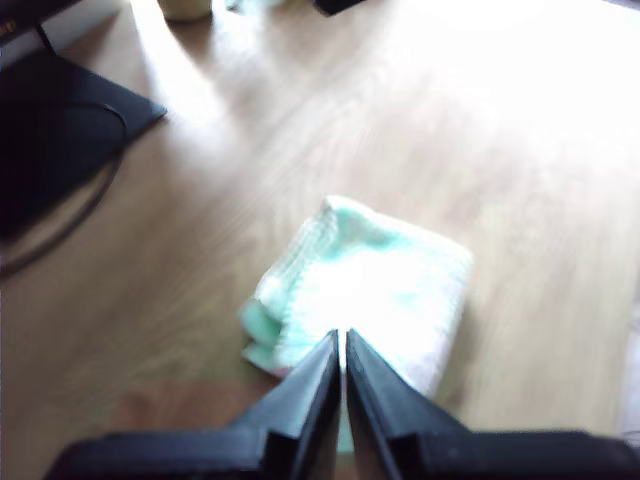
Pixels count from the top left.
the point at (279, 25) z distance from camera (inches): 21.2
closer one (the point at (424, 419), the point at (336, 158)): point at (424, 419)
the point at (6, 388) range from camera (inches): 11.2
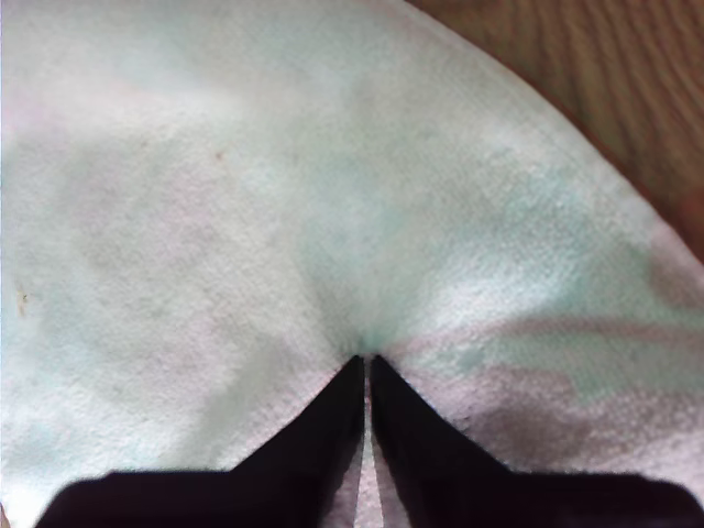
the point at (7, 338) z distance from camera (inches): 7.6
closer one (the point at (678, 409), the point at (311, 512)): point at (311, 512)
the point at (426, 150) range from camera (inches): 5.0
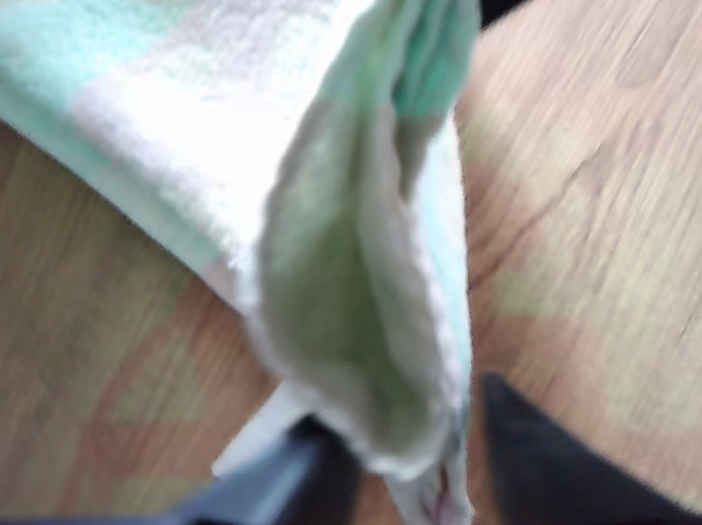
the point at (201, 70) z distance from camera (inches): 7.8
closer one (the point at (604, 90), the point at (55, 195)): point at (604, 90)
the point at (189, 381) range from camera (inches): 7.5
